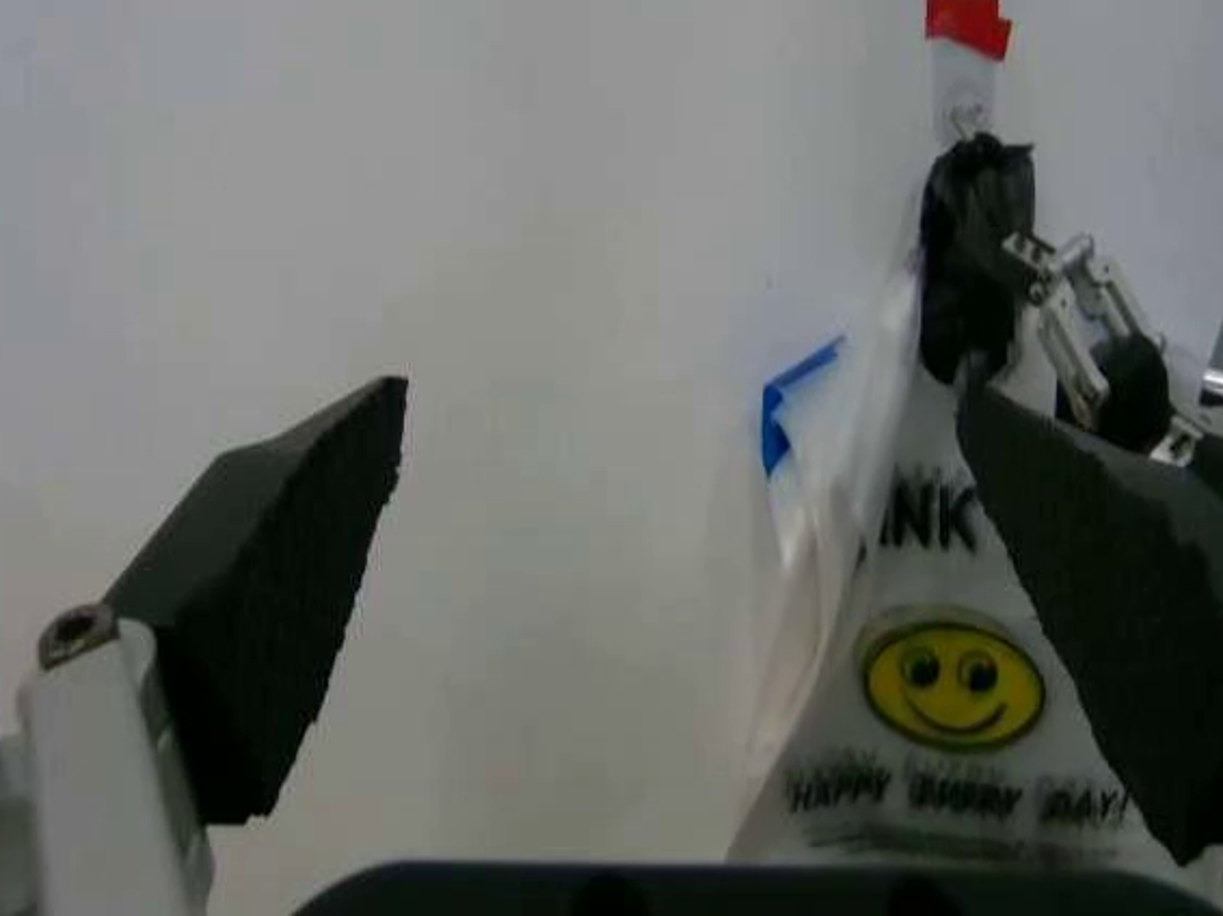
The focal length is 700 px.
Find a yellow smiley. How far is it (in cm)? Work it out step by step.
Location: (949, 679)
Endpoints: (863, 678), (1042, 678)
Size in pixels = 1042 - 863 = 179 px
True size ~ 11.0 cm
Distance = focal length * true size / size in pixels = 700 * 11.0 / 179 = 43.0 cm
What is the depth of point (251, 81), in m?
0.42
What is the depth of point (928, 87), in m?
0.46
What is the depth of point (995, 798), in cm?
45.3
